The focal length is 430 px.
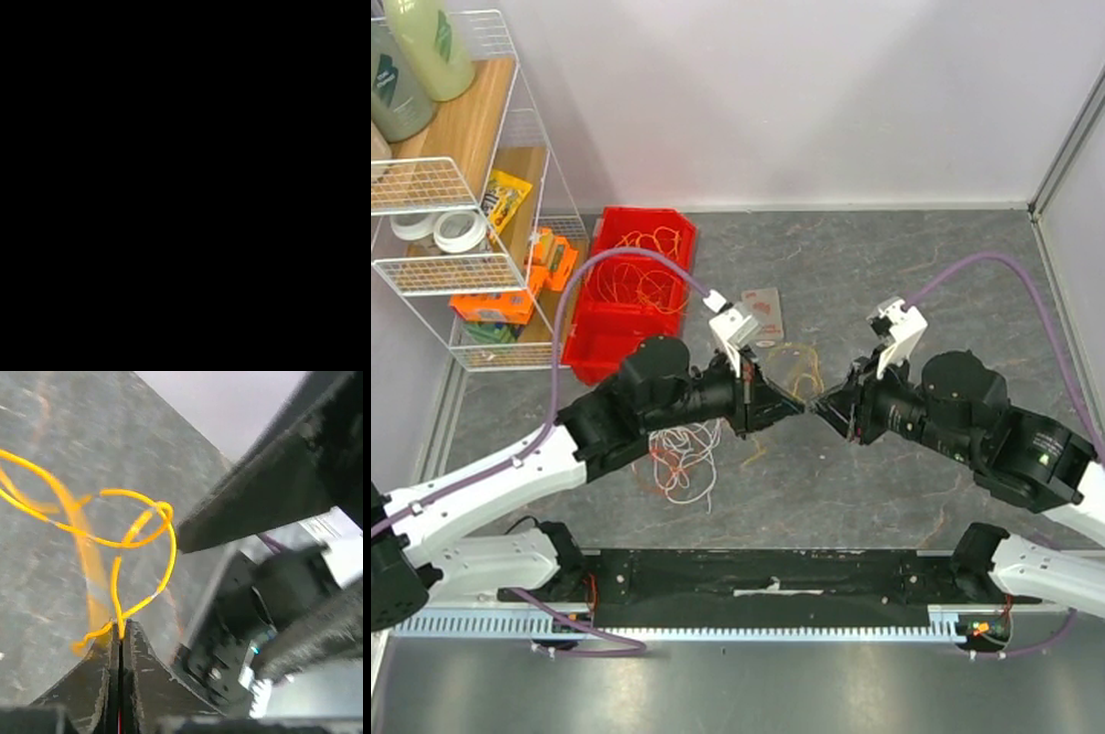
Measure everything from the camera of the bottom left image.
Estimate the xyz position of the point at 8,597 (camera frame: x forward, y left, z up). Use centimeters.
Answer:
(38.7, 16.2, -4.2)

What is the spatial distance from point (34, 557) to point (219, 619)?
8.85 inches

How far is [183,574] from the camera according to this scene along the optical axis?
20.84 inches

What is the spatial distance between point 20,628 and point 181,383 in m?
0.468

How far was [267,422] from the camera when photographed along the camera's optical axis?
0.683 meters

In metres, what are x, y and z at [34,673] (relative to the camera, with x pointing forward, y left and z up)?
(0.370, 0.132, -0.109)

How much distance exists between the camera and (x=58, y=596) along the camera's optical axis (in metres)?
0.419

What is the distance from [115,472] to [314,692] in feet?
1.250

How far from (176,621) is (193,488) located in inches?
8.21

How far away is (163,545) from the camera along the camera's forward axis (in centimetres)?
53.3

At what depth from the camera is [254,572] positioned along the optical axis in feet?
1.502

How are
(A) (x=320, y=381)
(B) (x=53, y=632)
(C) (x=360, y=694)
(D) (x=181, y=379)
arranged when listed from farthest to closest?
(D) (x=181, y=379) → (C) (x=360, y=694) → (B) (x=53, y=632) → (A) (x=320, y=381)

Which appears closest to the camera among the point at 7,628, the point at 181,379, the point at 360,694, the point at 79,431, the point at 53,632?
the point at 7,628

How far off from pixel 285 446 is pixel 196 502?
451 millimetres

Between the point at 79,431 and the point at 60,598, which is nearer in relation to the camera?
the point at 60,598

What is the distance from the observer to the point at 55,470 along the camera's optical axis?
1.596 feet

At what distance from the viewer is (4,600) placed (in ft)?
1.260

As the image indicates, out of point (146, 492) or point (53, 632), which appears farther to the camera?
point (146, 492)

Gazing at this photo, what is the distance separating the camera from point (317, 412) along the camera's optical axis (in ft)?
0.499

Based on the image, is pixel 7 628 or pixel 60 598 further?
pixel 60 598

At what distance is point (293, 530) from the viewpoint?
67.9 cm

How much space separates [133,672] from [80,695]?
0.017m

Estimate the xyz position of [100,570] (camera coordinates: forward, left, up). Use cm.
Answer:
(46.3, 8.8, -1.9)
